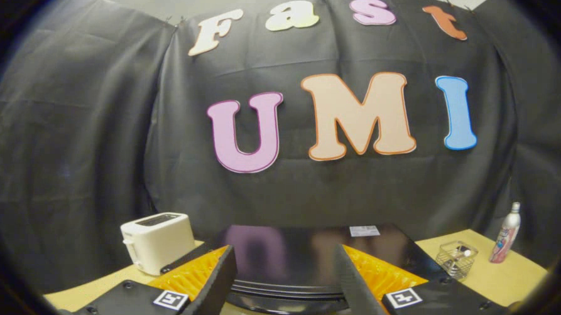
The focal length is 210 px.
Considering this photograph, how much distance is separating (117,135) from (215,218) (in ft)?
1.84

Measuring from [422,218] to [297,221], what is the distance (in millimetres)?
439

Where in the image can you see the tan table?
[512,282]

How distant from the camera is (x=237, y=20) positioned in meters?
0.74

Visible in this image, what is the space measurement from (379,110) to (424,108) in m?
0.17

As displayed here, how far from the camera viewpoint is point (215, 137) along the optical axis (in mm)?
725

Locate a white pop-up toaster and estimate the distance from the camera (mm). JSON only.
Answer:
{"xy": [156, 240], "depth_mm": 406}

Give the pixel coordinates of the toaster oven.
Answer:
(292, 259)

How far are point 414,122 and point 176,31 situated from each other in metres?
1.27

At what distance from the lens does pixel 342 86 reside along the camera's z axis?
61.0 centimetres

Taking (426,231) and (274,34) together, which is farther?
(274,34)

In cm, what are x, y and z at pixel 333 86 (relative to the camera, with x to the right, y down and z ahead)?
(16.8, -26.5, 61.7)

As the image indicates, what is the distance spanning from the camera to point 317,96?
0.63 m

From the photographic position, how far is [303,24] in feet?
2.17

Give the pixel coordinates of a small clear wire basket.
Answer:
(457, 257)

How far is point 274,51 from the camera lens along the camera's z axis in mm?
681

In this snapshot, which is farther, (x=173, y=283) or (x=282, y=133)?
(x=282, y=133)

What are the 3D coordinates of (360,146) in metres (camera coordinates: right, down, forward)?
(0.247, -0.041, 0.599)

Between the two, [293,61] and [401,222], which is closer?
[401,222]

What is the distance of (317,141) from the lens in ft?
2.08

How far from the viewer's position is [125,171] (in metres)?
0.66
